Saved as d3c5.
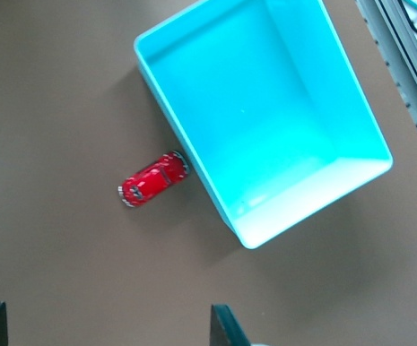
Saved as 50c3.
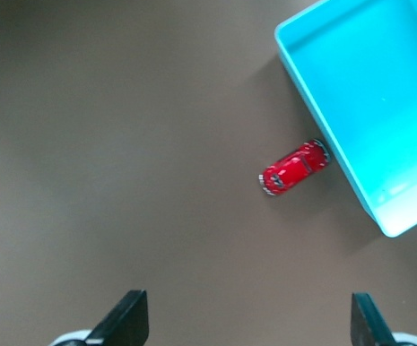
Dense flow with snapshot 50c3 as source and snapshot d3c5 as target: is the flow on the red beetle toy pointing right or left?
left

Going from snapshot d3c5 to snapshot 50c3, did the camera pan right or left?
left

